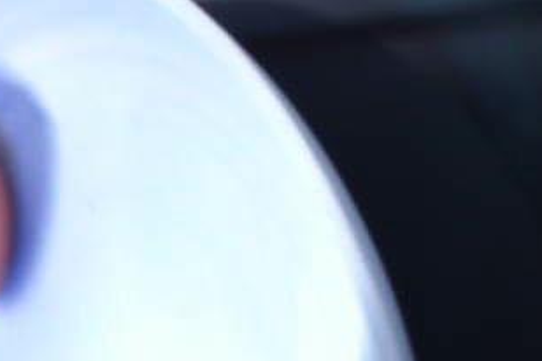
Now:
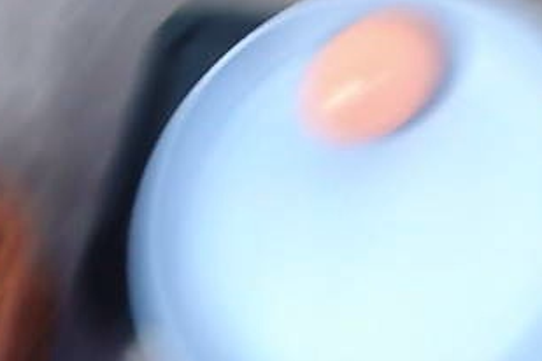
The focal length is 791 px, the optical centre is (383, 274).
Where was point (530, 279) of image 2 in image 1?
out of view
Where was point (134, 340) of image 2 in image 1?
out of view
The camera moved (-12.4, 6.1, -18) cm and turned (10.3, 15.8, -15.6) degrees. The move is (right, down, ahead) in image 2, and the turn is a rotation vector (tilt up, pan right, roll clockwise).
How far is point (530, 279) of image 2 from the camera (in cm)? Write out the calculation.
Match in image 1: out of view, so can't triangulate
Depth ~ 30.0 cm
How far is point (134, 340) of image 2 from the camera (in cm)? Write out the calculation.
Match in image 1: out of view, so can't triangulate
Depth ~ 35.9 cm
